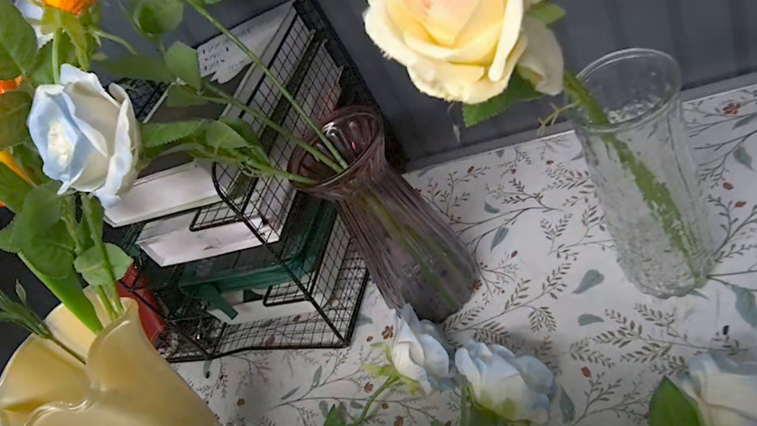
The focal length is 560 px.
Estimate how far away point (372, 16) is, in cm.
23.4
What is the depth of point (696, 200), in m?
0.425
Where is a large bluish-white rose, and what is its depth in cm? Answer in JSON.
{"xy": [84, 120], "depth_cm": 34.3}
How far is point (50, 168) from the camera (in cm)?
35.9
